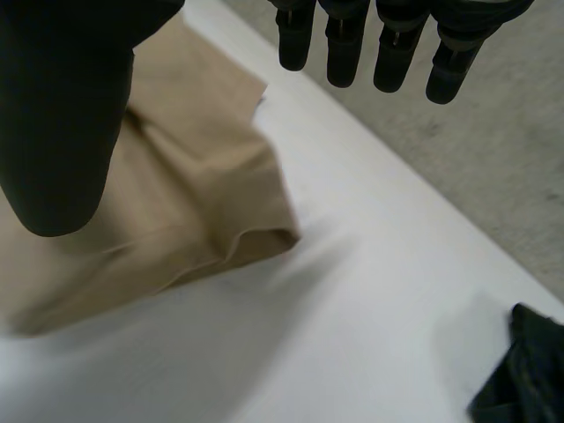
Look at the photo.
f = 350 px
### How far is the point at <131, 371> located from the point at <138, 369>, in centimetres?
It comes to 0.3 cm.

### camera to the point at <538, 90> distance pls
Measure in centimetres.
About 49.7 cm from the camera.

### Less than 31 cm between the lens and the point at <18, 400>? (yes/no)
Yes.

